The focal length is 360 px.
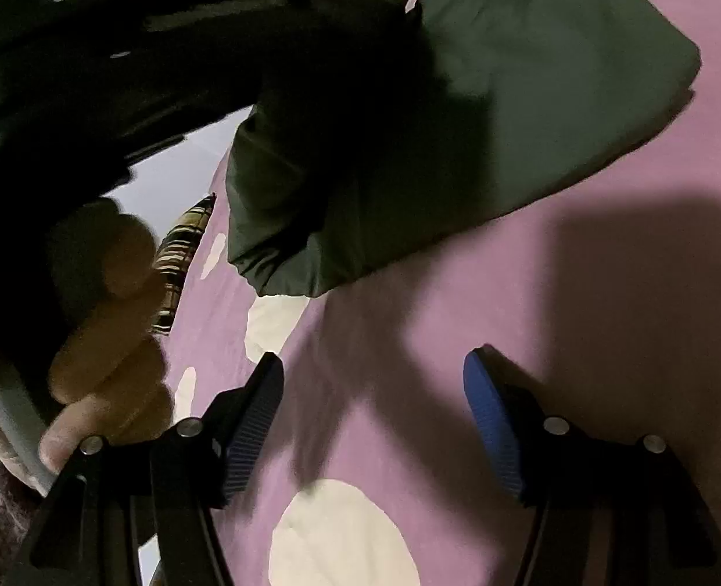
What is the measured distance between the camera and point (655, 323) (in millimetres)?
75

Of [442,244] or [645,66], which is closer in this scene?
[645,66]

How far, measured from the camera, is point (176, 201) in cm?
123.7

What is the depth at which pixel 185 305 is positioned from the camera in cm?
70.3

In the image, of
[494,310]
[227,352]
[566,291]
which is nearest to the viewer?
[566,291]

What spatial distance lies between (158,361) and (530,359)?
11.8 centimetres

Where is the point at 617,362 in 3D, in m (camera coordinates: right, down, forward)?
(0.072, 0.021, 0.081)

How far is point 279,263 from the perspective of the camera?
0.832 ft

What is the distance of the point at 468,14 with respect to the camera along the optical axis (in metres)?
0.156

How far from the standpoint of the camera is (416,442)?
0.127m

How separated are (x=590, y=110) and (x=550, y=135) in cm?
2.0

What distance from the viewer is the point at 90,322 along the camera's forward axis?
7.7 centimetres

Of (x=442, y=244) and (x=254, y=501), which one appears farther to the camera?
(x=254, y=501)

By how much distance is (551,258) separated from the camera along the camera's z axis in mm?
111

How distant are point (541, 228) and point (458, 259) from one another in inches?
1.55

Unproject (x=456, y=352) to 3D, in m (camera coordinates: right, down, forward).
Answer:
(0.036, 0.023, 0.130)

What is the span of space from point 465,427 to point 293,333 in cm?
15.0

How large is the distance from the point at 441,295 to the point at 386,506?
9.0 cm

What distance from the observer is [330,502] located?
14.8 cm

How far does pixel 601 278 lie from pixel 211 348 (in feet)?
1.337

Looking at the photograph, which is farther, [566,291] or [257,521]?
[257,521]

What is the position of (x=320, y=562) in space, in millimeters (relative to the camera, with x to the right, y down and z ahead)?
(-20, 129, 135)

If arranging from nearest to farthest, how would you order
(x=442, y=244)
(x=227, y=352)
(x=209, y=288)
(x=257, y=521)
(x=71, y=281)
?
(x=71, y=281)
(x=442, y=244)
(x=257, y=521)
(x=227, y=352)
(x=209, y=288)
